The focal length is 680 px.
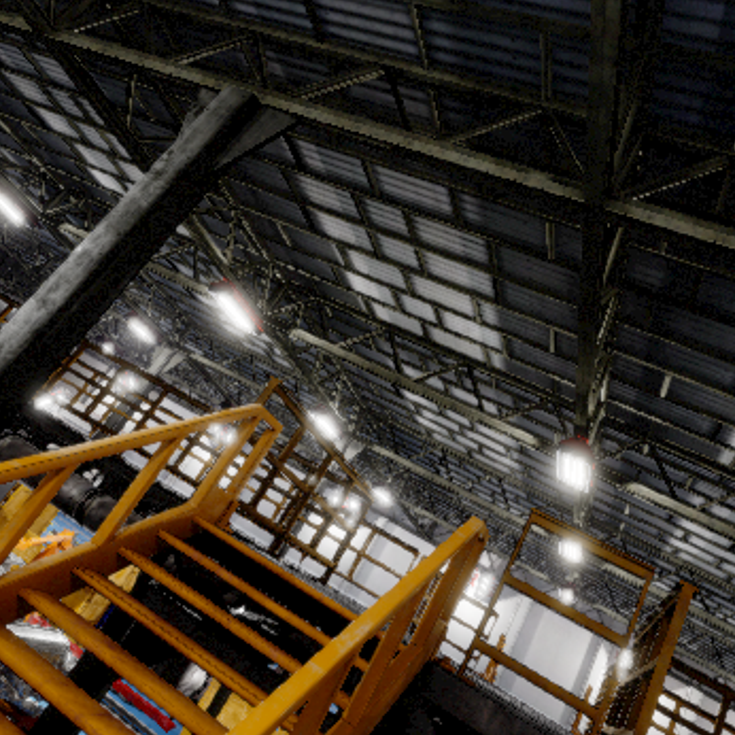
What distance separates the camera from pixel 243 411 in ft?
19.2

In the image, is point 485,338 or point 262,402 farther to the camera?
point 485,338

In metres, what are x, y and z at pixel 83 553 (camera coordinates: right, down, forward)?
(-1.83, 1.17, 4.94)

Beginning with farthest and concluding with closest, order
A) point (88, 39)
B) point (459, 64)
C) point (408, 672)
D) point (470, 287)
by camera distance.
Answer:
1. point (470, 287)
2. point (88, 39)
3. point (459, 64)
4. point (408, 672)

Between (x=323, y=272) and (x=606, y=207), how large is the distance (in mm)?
9050

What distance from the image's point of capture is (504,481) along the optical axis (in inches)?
839

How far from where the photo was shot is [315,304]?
1639 cm

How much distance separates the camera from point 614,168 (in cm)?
565

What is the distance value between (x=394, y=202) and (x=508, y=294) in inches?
92.8

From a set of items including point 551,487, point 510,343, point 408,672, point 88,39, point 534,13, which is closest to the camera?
point 408,672

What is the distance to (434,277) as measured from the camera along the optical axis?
11517 mm

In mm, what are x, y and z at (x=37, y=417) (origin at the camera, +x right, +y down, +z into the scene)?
(-5366, 704, 12168)

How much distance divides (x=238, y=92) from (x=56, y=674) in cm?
559

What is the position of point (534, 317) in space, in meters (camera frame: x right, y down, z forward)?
(2.73, -0.85, 10.73)

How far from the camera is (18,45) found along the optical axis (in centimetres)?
1245

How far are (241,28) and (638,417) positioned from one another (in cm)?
907

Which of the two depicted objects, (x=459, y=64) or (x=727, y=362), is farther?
(x=727, y=362)

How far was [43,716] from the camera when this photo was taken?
582 centimetres

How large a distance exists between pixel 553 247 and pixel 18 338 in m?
6.13

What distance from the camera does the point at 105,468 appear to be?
37.3ft

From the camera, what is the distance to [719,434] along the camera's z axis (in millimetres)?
10856

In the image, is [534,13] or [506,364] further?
[506,364]

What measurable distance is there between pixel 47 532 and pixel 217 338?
552 inches
